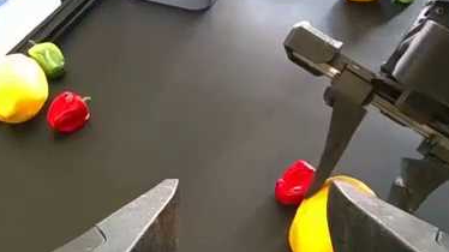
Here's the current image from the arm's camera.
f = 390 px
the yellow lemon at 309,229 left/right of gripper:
right
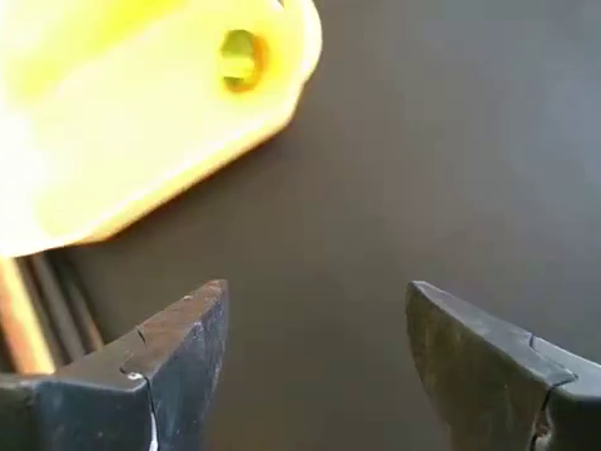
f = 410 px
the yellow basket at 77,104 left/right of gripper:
left
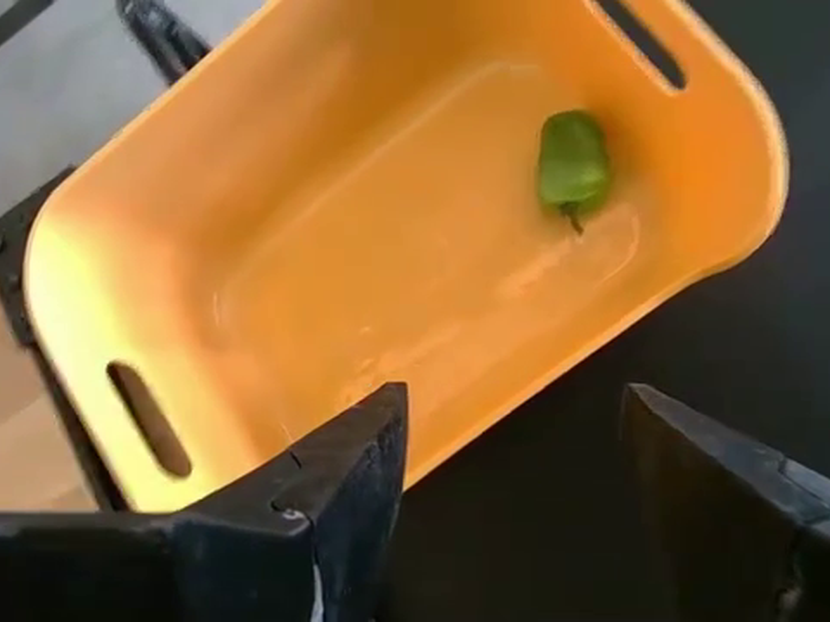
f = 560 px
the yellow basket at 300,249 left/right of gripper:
left
